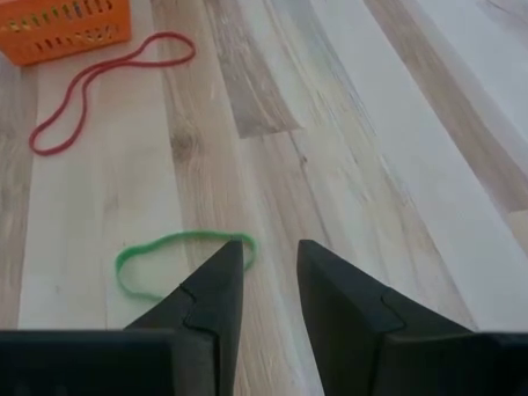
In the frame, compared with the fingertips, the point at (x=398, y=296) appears lower.
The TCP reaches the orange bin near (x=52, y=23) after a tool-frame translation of 13.9 cm to the left, 7.3 cm up and 18.9 cm forward.
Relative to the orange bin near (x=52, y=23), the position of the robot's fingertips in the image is lower.
